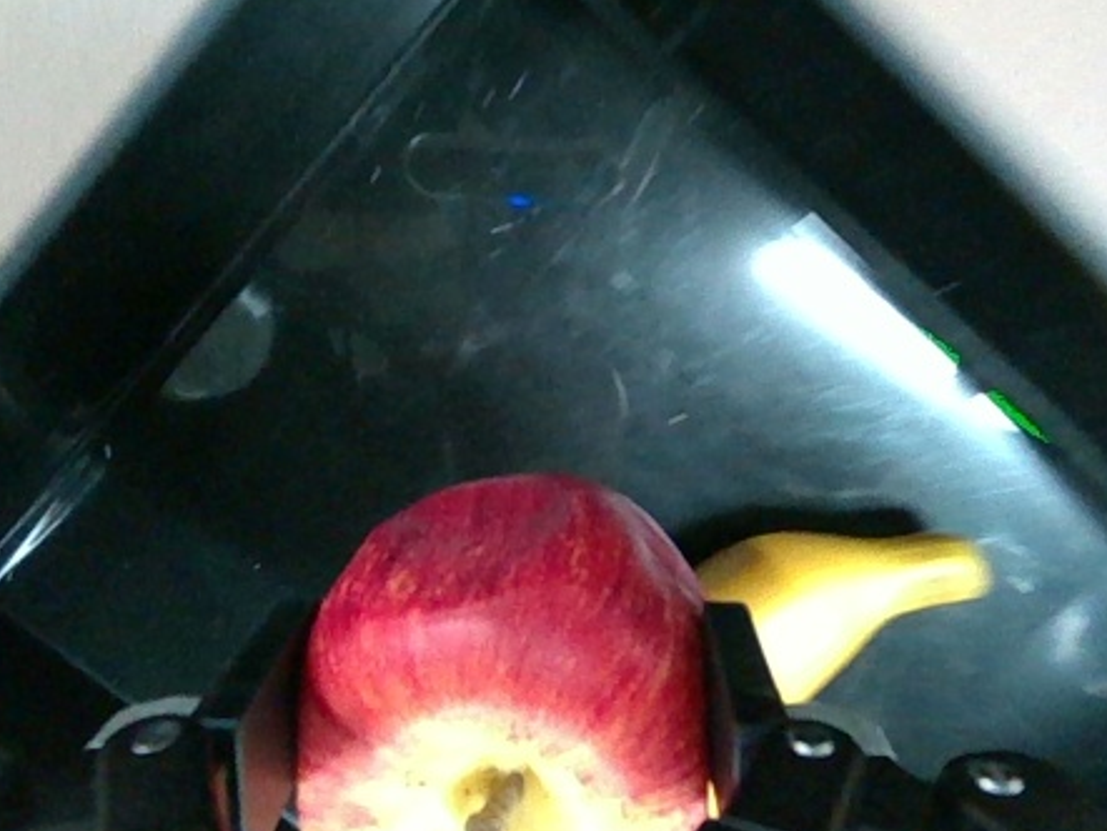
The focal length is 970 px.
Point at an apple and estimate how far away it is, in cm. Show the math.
Pixel: (502, 694)
Edge pixels: (301, 692), (702, 692)
Size in pixels = 702 - 301 = 401 px
True size ≈ 5.8 cm
Distance = focal length * true size / size in pixels = 970 * 5.8 / 401 = 14.0 cm
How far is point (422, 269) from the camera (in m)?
0.24
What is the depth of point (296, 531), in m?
0.26
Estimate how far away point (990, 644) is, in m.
0.27
